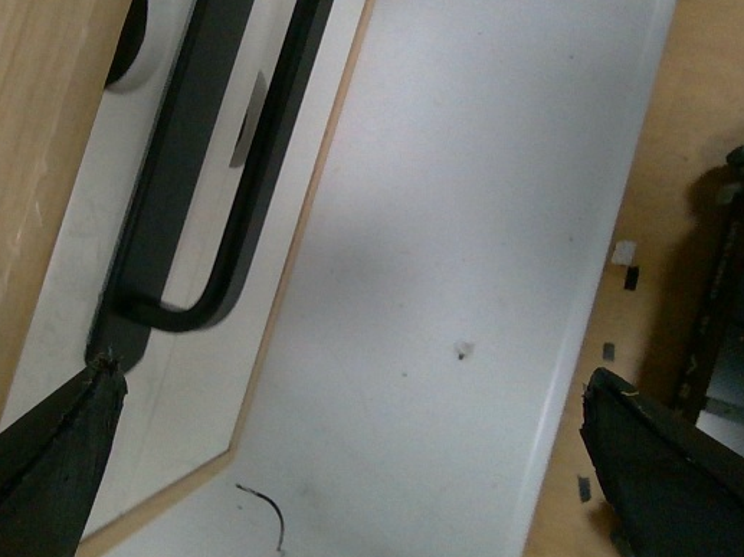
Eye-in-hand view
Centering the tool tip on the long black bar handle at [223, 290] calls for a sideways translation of one inch to the left.
